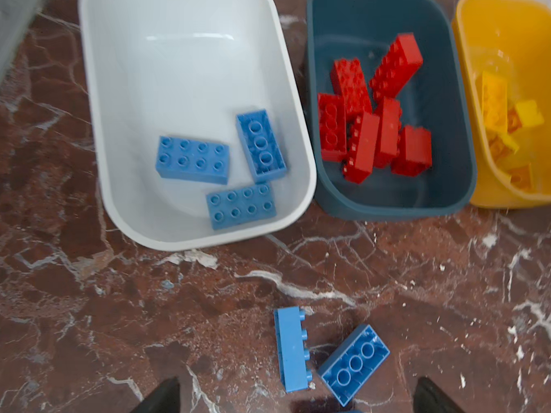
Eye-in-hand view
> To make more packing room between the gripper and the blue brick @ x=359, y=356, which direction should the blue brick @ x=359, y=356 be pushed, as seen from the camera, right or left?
right
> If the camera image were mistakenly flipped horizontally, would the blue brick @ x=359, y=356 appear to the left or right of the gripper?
left
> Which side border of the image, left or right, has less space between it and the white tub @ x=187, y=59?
left
